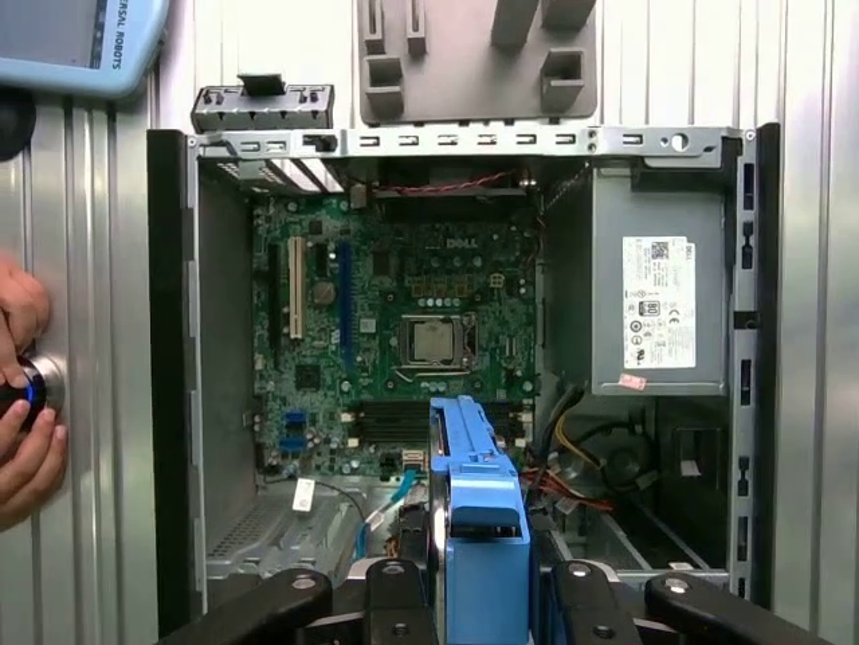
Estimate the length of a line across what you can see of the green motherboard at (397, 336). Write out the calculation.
Real span ≈ 24.3 cm
Opposite edges: (255, 335), (534, 338)
Apparent span = √((534 − 255)² + (338 − 335)²) = 279 px
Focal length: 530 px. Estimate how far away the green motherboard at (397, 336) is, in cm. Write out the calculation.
Depth = focal length × real span ÷ apparent span = 530 × 24.3 ÷ 279 = 46.2 cm
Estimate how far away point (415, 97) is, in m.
0.46
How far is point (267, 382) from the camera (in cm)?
46.4
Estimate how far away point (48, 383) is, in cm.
47.7
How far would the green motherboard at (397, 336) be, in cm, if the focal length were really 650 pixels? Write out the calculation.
Depth = focal length × real span ÷ apparent span = 650 × 24.3 ÷ 279 = 56.6 cm
